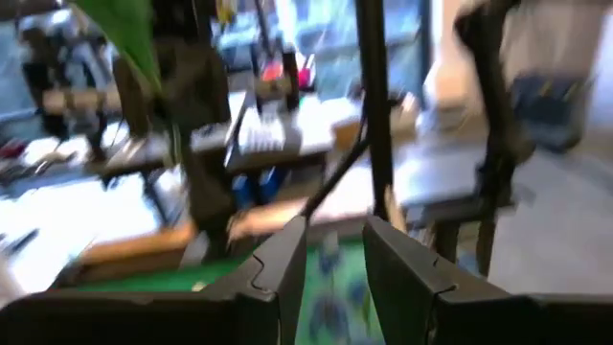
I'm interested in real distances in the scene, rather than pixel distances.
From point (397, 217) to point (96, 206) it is 327.1 cm.
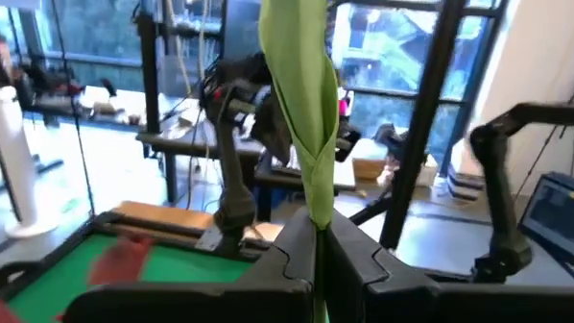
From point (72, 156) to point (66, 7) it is 148.5 cm.
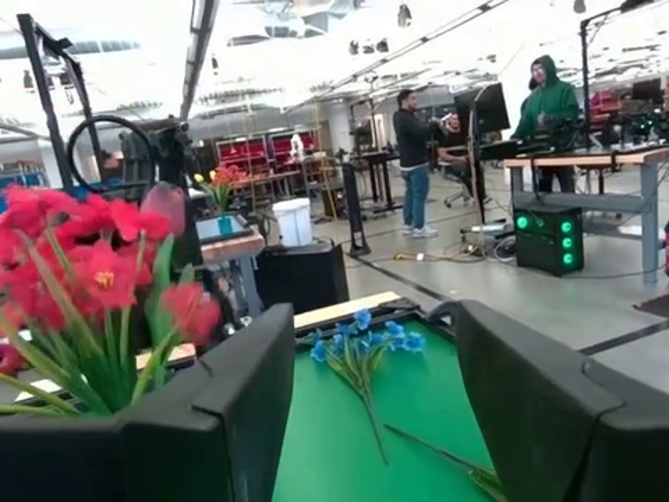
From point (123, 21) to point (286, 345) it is 520.8 cm.
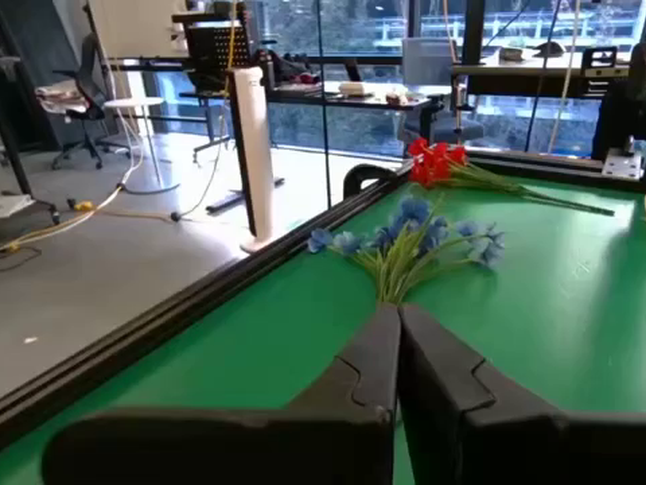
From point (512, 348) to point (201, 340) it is 25.3 cm.
